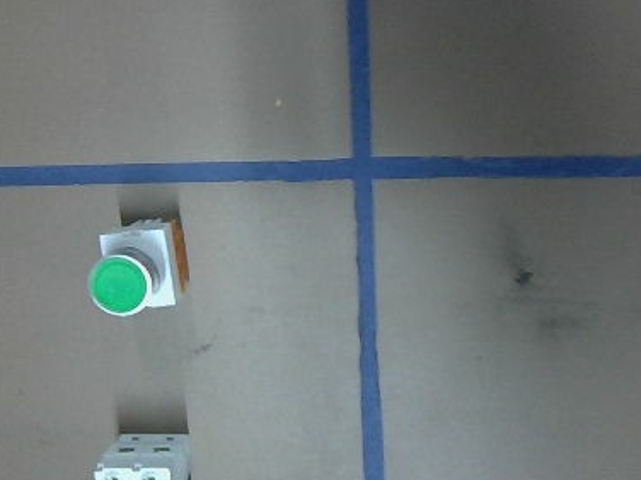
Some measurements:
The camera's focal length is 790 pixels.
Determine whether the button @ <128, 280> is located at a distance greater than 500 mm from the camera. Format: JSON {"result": false}
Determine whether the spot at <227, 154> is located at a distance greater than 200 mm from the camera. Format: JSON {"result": true}
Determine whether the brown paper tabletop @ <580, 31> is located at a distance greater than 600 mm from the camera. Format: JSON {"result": false}
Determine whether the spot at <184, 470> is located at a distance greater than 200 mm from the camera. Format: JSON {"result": true}
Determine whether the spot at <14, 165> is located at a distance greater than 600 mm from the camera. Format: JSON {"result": false}
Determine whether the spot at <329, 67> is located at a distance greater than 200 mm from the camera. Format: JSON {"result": true}
